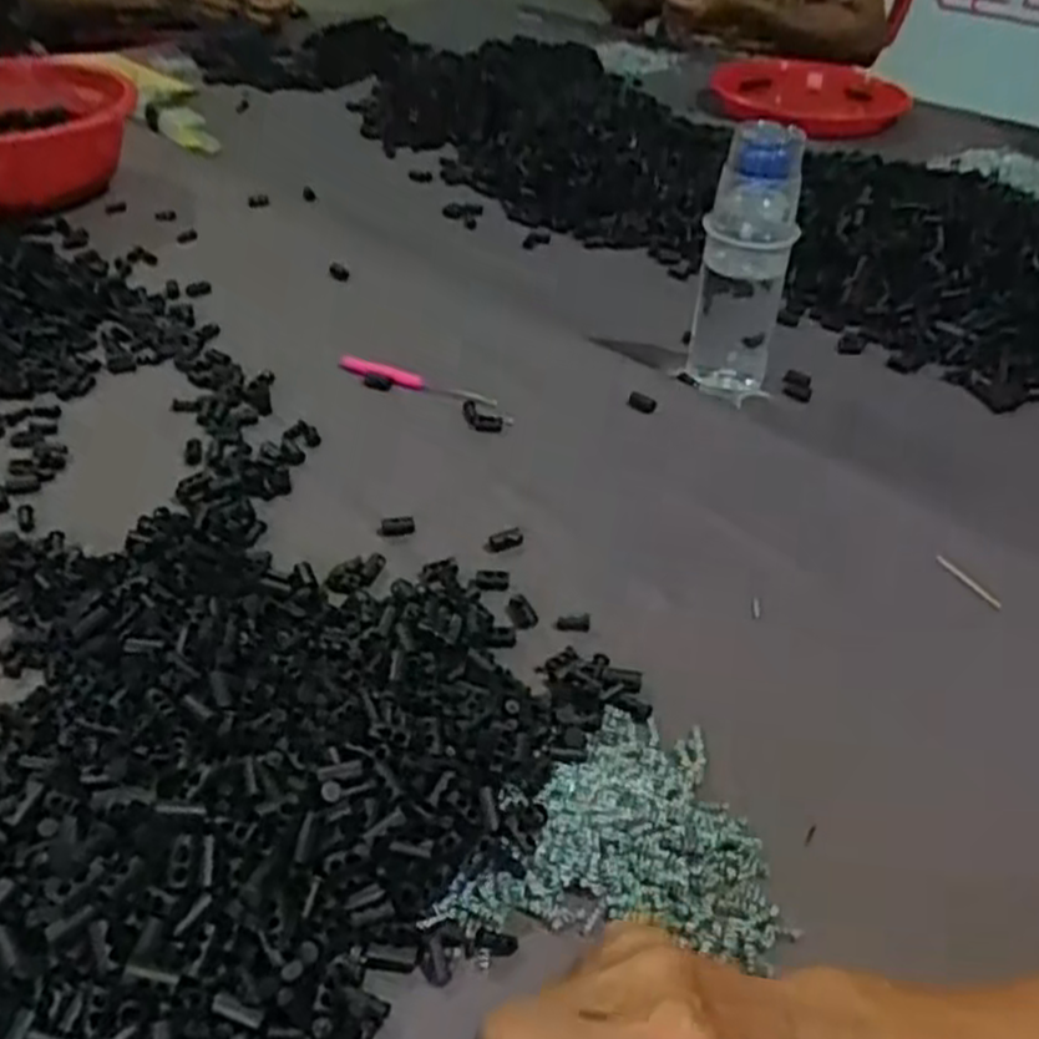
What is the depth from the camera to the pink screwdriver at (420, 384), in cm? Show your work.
Edges: (338, 365), (497, 404)
Real size parallel to the image plane: about 11.3 cm
Apparent size = sqrt((497 - 338)^2 + (404 - 365)^2) = 164 px
Focal length: about 980 px
Depth = focal length * real size / apparent size = 980 * 11.3 / 164 = 67.5 cm
